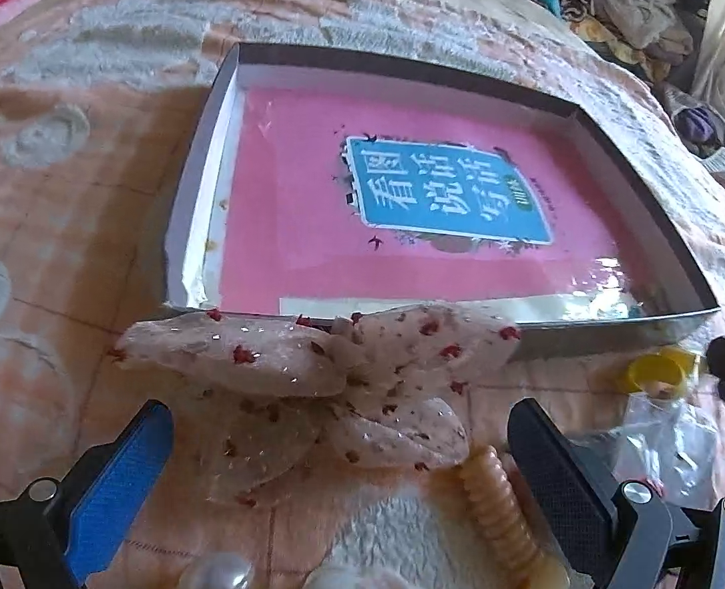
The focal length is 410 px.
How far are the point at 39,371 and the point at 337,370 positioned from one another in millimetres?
125

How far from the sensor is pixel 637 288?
0.760 ft

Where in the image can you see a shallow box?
[204, 180]

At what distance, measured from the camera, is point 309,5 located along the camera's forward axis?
1.311ft

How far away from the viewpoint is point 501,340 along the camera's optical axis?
4.33 inches

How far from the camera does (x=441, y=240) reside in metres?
0.213

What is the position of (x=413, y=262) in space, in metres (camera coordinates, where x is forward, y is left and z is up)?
(0.200, -0.025, 0.016)

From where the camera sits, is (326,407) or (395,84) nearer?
(326,407)

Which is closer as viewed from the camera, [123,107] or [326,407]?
[326,407]

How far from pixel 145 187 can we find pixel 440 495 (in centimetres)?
20.4

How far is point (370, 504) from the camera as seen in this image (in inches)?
5.35

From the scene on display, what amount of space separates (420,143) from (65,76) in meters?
0.303

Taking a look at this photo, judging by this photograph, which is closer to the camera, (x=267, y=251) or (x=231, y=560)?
(x=231, y=560)

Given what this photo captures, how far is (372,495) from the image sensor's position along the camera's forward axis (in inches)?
5.43

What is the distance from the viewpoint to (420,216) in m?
0.219

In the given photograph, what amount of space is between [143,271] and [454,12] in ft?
2.023

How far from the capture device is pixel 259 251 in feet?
0.608

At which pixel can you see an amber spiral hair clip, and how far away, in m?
[506,522], 0.132 m

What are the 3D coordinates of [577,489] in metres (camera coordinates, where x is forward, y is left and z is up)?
(0.073, -0.047, -0.042)
